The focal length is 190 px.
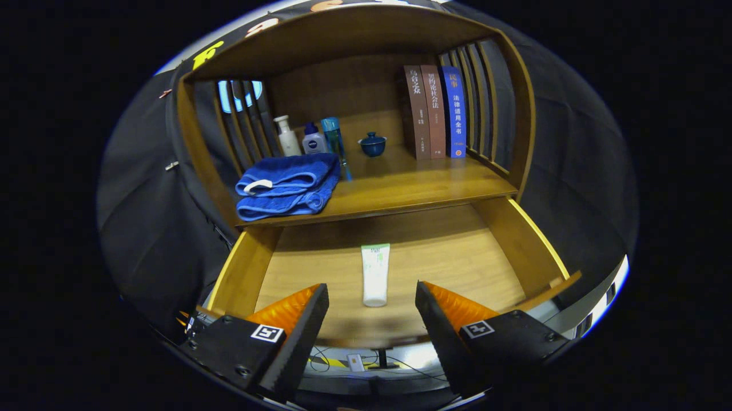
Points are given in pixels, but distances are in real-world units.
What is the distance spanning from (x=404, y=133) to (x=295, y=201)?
0.42 metres

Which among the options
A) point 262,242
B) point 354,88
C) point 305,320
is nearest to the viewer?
point 305,320

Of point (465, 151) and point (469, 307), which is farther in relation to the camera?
point (465, 151)

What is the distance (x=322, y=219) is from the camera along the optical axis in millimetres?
288

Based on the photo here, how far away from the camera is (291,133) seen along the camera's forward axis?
1.403 ft

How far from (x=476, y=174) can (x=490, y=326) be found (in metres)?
0.35

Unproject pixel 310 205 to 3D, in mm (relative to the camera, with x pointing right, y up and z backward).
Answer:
(-91, 13, -277)

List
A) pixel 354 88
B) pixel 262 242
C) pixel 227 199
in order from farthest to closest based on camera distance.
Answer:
pixel 354 88, pixel 262 242, pixel 227 199

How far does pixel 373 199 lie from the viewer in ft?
1.01

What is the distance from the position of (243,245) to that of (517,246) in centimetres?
47.6

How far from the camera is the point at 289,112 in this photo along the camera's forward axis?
491mm

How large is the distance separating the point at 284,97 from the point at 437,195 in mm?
582

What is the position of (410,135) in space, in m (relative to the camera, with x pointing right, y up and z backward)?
(0.105, 0.235, -0.445)

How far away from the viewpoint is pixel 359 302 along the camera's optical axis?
266 millimetres

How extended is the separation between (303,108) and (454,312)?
662 millimetres

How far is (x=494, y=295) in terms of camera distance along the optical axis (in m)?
0.22

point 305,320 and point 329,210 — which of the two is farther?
point 329,210

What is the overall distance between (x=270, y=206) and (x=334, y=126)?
27.7 centimetres

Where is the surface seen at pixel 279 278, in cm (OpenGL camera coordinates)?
(-17.6, -14.6, -31.2)

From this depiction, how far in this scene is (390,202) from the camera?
295 mm

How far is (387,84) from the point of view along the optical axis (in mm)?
438

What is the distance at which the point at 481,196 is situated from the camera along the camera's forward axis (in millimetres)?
273
